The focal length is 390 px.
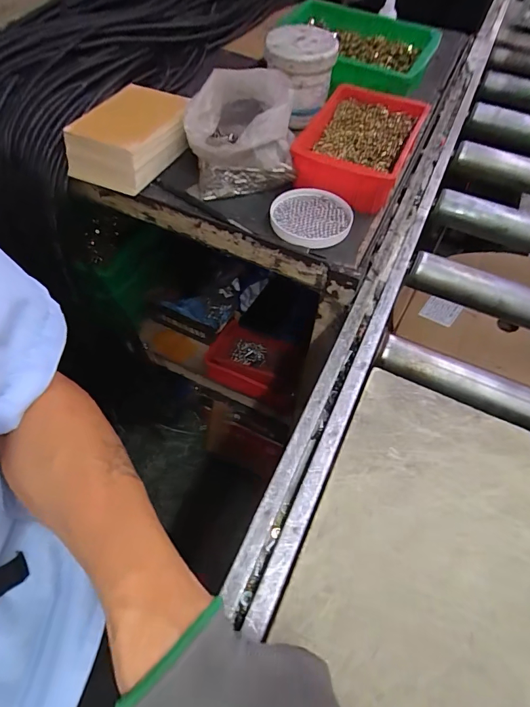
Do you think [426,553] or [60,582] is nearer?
[426,553]

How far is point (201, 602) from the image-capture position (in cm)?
22.2

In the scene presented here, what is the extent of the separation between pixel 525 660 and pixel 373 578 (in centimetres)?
11.0

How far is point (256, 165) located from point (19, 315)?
326mm

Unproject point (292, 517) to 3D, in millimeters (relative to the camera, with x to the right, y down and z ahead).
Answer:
(22, 131, 316)

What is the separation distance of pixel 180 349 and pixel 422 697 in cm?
71.2

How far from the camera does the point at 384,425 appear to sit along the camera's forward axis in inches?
14.21

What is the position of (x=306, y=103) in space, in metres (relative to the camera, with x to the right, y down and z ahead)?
(0.059, -0.353, 0.559)

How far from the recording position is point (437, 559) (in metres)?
0.304

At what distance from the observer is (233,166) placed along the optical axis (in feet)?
1.592

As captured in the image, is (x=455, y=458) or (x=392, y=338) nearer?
(x=455, y=458)

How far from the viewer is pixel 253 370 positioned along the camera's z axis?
0.735 metres

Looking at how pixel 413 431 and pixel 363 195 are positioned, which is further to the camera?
pixel 363 195

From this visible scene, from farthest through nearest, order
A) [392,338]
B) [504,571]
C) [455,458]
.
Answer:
[392,338] > [455,458] > [504,571]

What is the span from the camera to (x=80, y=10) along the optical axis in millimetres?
608

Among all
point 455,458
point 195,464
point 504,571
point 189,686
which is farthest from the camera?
point 195,464

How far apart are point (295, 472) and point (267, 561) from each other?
72 mm

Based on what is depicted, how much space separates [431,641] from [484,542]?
85 millimetres

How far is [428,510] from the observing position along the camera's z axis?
324 mm

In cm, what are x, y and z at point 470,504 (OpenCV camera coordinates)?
(17.1, 12.5, 32.8)

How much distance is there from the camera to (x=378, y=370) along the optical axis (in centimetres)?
39.1

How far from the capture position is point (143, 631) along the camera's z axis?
0.201 metres

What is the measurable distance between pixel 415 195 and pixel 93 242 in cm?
61.2
